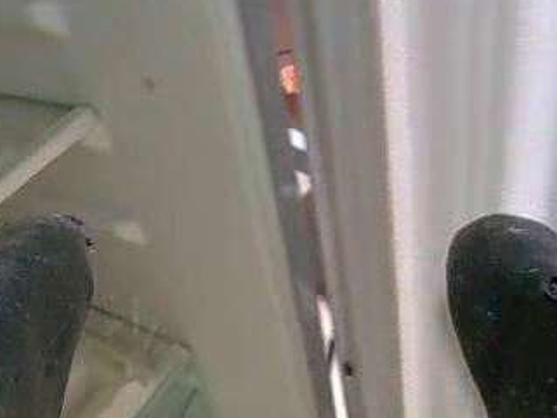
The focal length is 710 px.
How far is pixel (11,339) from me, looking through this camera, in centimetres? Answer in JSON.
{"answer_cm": 6.6}
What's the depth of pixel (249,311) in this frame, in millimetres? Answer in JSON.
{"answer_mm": 380}
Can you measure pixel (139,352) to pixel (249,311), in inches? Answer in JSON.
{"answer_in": 3.7}
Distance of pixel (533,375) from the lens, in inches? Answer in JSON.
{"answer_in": 3.1}
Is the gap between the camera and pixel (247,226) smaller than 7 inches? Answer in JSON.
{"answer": false}
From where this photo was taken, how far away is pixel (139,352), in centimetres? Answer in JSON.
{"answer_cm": 43.3}
